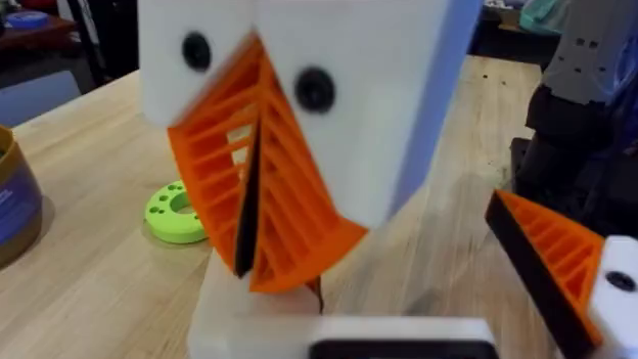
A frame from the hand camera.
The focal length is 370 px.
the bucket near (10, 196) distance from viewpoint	33.0 centimetres
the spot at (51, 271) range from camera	34.6 centimetres
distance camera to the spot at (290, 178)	12.1 centimetres
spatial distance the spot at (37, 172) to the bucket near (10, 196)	16.1 centimetres
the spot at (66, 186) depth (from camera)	44.6 centimetres
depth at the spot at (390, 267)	36.5 centimetres
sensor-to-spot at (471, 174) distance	49.7 centimetres
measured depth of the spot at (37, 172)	46.7 centimetres
